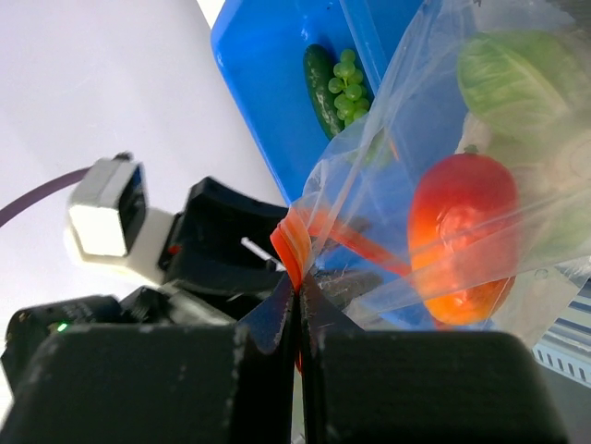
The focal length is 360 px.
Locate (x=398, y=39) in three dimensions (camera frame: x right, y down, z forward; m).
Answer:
(0.062, -0.116, 0.225)

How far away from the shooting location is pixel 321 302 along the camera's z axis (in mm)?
96

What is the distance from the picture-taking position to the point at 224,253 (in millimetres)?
226

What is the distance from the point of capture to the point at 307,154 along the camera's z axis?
46.9 cm

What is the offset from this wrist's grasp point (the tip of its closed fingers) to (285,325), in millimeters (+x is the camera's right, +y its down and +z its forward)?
(-2, 6, -68)

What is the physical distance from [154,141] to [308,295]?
788mm

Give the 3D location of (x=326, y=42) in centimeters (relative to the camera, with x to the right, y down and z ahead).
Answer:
(3.0, -20.7, 40.9)

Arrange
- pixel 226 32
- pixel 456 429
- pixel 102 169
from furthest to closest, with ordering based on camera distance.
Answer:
pixel 226 32
pixel 102 169
pixel 456 429

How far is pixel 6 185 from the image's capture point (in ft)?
2.25

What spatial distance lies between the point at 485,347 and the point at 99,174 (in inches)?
8.38

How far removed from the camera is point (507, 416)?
30 millimetres

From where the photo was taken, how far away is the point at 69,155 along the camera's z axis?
72.5 cm

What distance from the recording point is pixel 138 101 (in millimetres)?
773

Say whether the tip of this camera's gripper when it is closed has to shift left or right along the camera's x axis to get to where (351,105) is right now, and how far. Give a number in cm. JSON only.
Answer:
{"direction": "right", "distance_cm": 5.7}

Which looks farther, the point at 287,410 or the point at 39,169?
the point at 39,169

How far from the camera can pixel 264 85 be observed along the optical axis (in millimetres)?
436

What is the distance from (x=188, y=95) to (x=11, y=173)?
0.38m

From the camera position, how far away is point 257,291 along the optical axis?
20.2 centimetres

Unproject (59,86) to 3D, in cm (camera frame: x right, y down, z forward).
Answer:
(-47.9, -27.4, 71.1)

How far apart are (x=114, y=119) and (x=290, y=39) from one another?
19.67 inches

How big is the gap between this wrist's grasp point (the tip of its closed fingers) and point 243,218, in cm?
10.3

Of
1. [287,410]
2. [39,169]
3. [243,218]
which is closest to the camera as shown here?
[287,410]

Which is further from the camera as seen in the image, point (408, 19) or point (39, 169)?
point (39, 169)

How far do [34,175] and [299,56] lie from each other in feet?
1.96

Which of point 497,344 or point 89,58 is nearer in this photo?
point 497,344

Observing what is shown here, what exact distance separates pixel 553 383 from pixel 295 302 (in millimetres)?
482

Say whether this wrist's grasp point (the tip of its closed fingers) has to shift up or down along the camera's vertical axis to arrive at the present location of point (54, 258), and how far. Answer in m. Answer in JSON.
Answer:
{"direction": "down", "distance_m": 0.052}
